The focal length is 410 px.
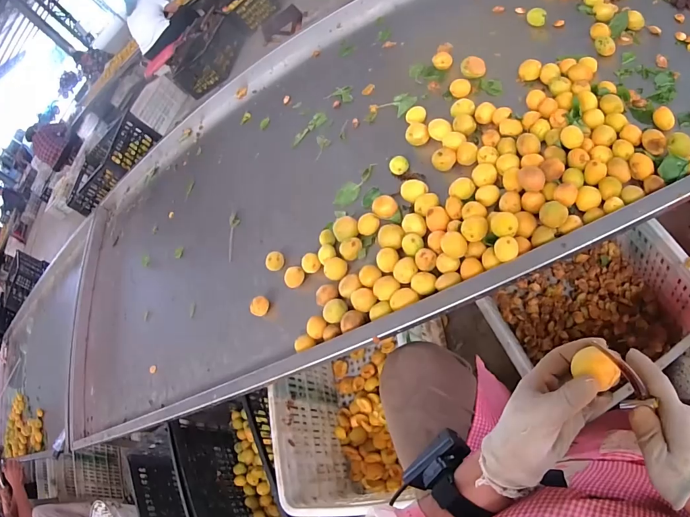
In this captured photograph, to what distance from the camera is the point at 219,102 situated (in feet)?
4.43

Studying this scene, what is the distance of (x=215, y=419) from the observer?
1205 millimetres

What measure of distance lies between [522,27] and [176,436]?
1.41 m

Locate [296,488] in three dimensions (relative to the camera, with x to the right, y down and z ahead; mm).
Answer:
(-128, 492, 781)

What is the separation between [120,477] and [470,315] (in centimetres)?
187.2

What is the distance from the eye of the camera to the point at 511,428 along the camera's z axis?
295 mm

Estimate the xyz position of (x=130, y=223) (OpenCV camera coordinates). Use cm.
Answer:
(-82.3, -13.0, 137.9)

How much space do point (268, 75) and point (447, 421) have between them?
1.18m

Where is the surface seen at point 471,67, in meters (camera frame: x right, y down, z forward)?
(0.238, -0.387, 0.724)

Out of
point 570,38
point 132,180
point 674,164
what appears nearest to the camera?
point 674,164

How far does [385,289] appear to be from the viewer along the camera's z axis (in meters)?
0.62

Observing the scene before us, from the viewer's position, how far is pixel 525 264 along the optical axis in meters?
0.49

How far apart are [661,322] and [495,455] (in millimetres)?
655

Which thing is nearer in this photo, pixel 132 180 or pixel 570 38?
pixel 570 38

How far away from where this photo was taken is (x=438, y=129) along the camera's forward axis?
2.263 ft

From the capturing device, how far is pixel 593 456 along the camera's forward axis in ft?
1.19

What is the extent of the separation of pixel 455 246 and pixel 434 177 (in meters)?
0.19

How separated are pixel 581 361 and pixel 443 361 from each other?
27.9 cm

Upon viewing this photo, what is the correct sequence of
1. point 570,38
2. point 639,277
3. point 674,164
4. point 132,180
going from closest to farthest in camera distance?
1. point 674,164
2. point 570,38
3. point 639,277
4. point 132,180

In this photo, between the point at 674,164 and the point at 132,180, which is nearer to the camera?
the point at 674,164

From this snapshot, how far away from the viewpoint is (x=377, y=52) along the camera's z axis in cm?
97.9

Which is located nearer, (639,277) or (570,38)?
(570,38)

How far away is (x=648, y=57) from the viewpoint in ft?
1.78
